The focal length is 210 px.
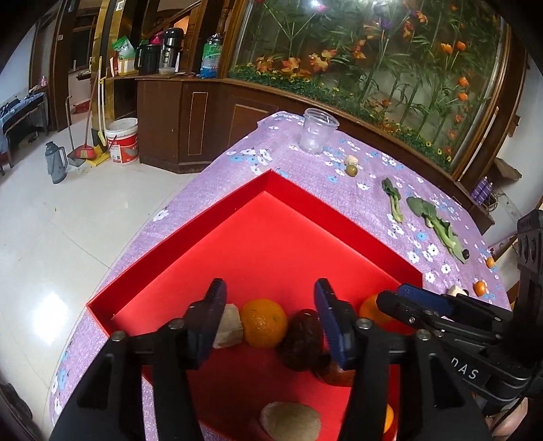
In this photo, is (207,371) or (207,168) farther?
(207,168)

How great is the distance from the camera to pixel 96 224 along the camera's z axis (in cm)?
96.5

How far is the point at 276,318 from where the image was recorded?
0.130m

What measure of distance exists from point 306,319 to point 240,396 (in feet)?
0.251

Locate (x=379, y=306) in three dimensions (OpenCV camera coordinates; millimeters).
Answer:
(87, 63, 144)

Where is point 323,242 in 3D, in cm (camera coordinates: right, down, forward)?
(6.1, 1.6, 23.7)

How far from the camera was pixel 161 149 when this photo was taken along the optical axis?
51.74 inches

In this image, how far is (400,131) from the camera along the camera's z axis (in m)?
1.083

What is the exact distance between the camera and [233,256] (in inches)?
7.38

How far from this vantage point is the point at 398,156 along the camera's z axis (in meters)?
1.134

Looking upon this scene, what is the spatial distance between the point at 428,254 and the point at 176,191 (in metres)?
1.412

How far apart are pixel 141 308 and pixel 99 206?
142.0 cm

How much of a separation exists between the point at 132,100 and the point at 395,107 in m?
2.137

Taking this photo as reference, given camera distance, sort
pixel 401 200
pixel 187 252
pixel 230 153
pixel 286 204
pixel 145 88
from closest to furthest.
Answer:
pixel 187 252
pixel 286 204
pixel 230 153
pixel 401 200
pixel 145 88

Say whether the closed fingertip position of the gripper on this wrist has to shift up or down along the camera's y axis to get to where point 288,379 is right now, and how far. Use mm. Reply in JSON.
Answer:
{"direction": "down", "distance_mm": 78}

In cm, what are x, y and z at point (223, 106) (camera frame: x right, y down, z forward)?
(-31.2, -81.1, 119.4)

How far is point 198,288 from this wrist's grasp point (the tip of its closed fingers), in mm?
65

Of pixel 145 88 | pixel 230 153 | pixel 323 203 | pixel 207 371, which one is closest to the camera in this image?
pixel 207 371

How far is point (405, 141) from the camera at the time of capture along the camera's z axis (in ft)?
3.604

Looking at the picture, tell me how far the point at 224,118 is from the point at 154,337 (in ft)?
4.770

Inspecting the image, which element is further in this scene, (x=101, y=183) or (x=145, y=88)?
(x=101, y=183)

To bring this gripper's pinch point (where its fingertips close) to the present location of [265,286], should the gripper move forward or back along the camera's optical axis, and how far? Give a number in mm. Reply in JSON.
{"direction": "forward", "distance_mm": 47}

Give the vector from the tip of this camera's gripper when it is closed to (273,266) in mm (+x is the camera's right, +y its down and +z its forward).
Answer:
(3, 1, 64)

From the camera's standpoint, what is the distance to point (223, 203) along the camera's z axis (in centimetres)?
19.1

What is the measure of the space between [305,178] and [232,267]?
0.732 ft

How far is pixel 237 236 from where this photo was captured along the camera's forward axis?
204 mm
